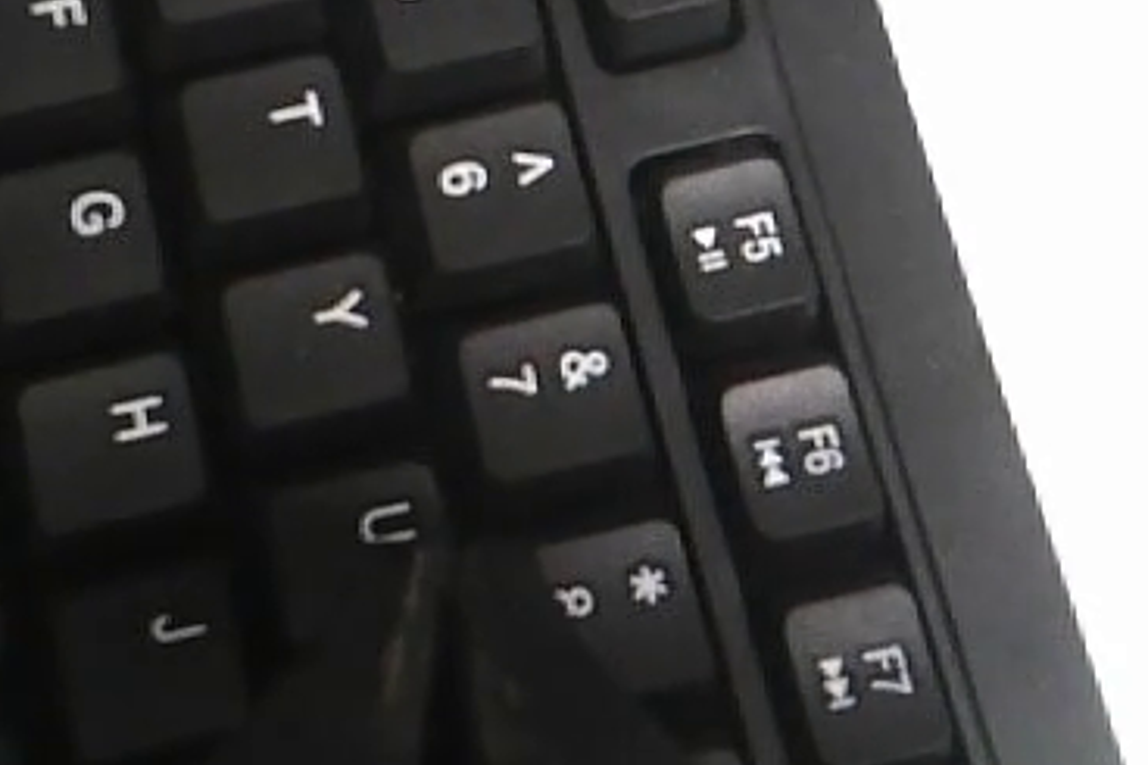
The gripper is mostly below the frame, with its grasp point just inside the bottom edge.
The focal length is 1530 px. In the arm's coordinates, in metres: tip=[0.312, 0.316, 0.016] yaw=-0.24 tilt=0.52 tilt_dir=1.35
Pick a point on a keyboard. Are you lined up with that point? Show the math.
Keyboard: at (57, 26)
Where the gripper would land: (442, 728)
Error right in the image: about -0.037 m
Error up in the image: about 0.061 m
Image right, in the arm's axes = (cos(yaw), sin(yaw)) = (cos(-0.24), sin(-0.24)) = (0.971, -0.238)
Image up, in the arm's axes = (-sin(yaw), cos(yaw)) = (0.238, 0.971)
Move = error right * image right + error up * image up = -0.037 * (0.971, -0.238) + 0.061 * (0.238, 0.971) = (-0.021, 0.068) m
Goal = tip + move = (0.312, 0.316) + (-0.021, 0.068) = (0.291, 0.384) m
Length of the move = sqrt((-0.021)^2 + 0.068^2) = 0.071 m
Lined up (within 0.02 m)? 0.071 >= 0.02, so no
